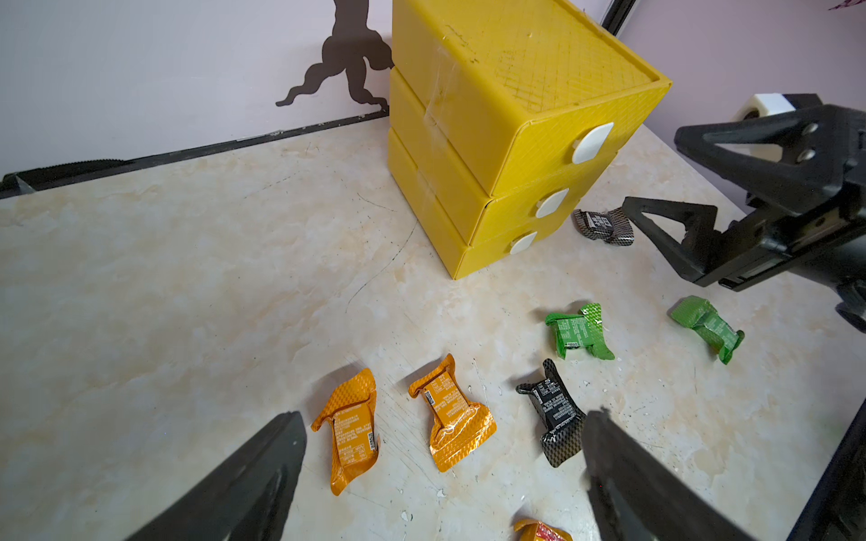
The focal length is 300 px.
Query: Could you tell me the side and height adjustment to line the gripper up with the drawer @ (521, 80)? No need to be exact.
Result: right 7 cm, up 10 cm
Query: Tell me the sideways offset of the orange cookie packet @ (464, 425) relative to the end effector. No need to be exact.
Result: right 3 cm
